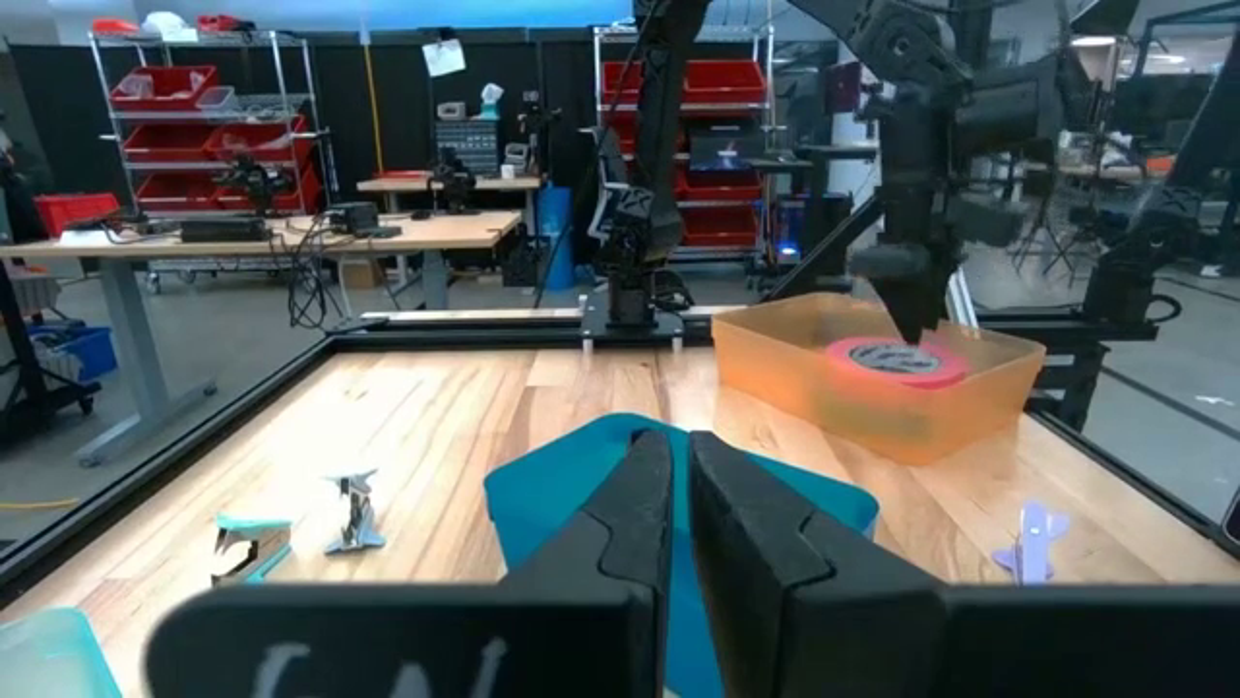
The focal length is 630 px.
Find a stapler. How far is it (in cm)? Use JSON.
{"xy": [264, 534], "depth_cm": 40.5}
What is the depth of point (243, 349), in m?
3.31
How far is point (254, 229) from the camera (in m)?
2.02
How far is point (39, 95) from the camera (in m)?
4.13
